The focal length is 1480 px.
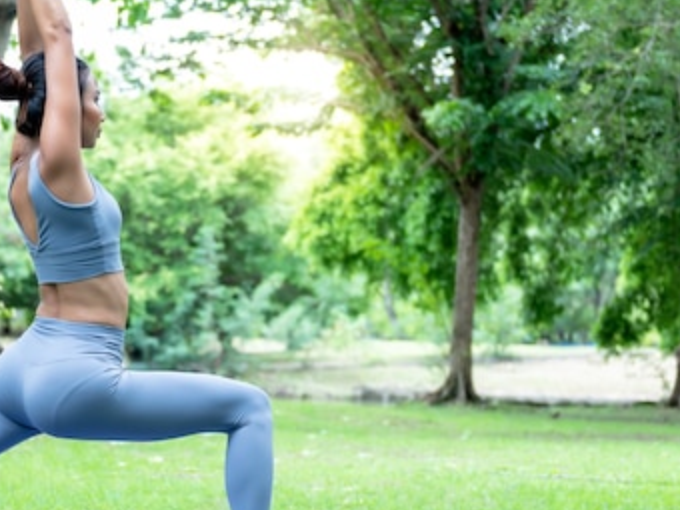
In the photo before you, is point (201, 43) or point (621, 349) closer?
point (201, 43)

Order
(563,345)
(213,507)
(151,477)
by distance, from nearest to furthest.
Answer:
(213,507)
(151,477)
(563,345)

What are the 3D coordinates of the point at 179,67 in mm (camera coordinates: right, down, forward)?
(-2653, -3103, 24193)

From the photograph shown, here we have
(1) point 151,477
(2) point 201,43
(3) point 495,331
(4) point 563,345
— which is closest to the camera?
(1) point 151,477

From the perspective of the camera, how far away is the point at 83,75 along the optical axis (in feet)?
17.0

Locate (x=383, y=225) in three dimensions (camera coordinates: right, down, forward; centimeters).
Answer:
(83, -58, 2866)

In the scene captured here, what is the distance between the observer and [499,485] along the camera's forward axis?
1099 centimetres

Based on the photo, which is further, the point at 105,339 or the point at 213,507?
the point at 213,507

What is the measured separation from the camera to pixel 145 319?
45.1 meters

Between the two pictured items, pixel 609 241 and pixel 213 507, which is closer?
pixel 213 507

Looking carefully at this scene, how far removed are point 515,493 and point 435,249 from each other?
1748 cm

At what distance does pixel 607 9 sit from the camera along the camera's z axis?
54.7 feet

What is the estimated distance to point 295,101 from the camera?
84.4 ft

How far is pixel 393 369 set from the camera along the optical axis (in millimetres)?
44777

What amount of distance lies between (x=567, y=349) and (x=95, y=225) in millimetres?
48217

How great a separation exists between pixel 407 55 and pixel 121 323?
19.8m

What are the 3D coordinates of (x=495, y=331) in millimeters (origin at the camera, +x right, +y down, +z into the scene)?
(4546, 2235, 43909)

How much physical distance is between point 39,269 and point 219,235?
42719mm

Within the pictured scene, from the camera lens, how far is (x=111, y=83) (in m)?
23.6

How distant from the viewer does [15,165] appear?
5.30 metres

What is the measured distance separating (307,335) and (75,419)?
43.1 m

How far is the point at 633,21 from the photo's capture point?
54.5ft

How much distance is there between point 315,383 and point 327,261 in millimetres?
12219
